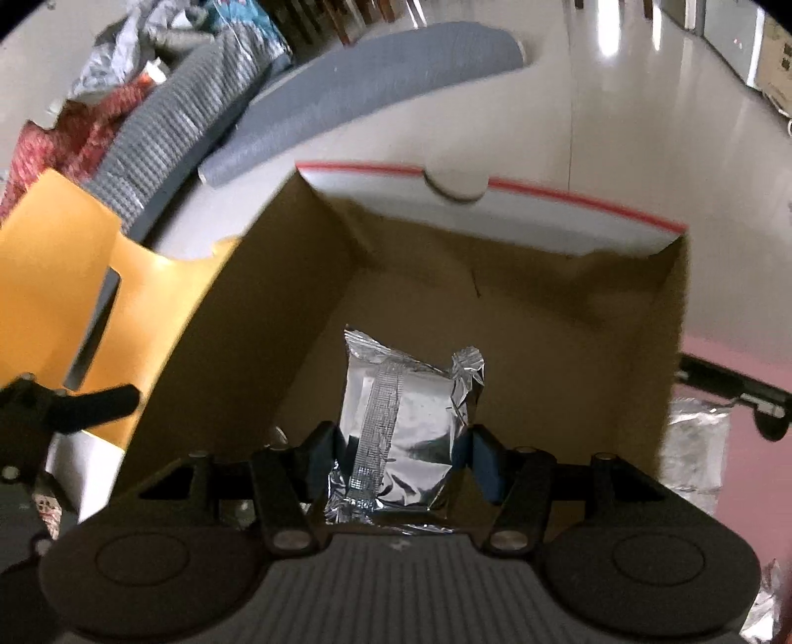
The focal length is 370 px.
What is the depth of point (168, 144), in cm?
85.4
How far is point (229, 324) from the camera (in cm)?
22.0
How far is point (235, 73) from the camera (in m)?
0.959
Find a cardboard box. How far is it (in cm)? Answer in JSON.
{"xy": [568, 289], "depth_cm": 20.0}
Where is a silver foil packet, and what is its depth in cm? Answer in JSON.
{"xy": [405, 412], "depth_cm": 13.0}
